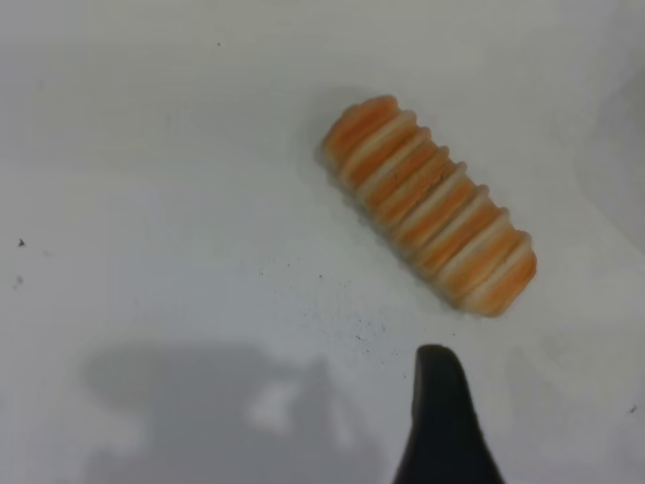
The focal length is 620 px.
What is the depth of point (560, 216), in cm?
37.3
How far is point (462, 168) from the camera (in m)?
0.33
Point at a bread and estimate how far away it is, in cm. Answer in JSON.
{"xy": [439, 219], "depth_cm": 31.4}
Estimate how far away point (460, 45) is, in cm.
38.9
